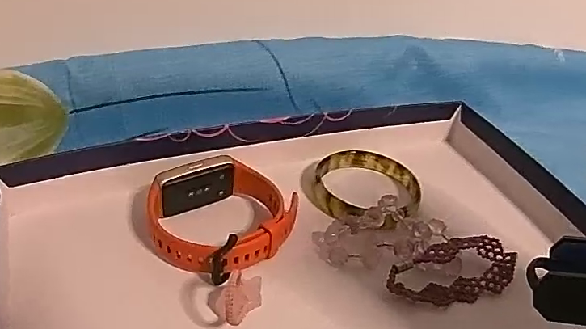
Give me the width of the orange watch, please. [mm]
68 millimeters
